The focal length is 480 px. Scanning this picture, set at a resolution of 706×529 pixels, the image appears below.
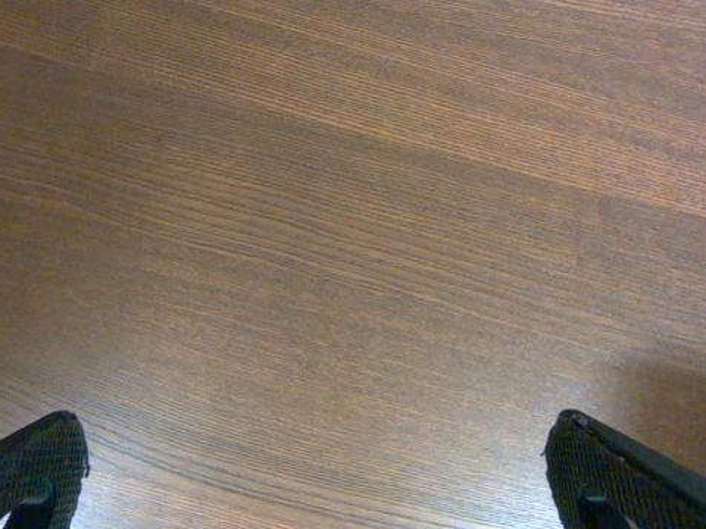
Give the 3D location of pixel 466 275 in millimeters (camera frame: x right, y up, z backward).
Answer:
(78, -8, -334)

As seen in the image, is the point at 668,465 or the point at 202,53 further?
the point at 202,53

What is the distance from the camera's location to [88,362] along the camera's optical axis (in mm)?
330

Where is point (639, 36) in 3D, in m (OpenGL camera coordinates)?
(0.195, 0.157, -0.337)

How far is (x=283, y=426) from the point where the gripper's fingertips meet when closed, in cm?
25.4

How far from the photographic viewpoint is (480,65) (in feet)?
1.10

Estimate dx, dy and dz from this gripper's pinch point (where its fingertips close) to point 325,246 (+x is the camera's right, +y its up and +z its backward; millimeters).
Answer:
(-12, 47, -238)

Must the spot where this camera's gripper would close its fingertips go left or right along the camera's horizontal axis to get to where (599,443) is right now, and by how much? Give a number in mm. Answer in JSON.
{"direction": "right", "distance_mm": 48}

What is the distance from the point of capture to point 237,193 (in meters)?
0.33

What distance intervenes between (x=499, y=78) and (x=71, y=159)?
30.7cm

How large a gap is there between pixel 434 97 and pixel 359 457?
0.839 ft

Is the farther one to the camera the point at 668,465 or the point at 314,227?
the point at 314,227

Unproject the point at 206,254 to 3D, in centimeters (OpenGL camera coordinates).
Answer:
(-10.3, 0.7, -33.1)

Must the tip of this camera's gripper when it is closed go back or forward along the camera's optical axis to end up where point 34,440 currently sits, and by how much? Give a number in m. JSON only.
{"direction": "back", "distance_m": 0.019}

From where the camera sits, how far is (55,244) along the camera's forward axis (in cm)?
32.9

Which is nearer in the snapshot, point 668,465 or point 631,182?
point 668,465

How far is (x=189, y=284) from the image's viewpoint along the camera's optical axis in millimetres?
331

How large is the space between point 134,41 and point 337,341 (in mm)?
258

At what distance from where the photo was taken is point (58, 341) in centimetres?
32.9

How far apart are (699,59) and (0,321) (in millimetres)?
523

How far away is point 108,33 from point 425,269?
0.28m

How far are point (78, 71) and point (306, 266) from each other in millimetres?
217

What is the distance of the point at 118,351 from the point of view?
330 millimetres

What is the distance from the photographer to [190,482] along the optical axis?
33.1 cm

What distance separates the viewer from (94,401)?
33.0cm
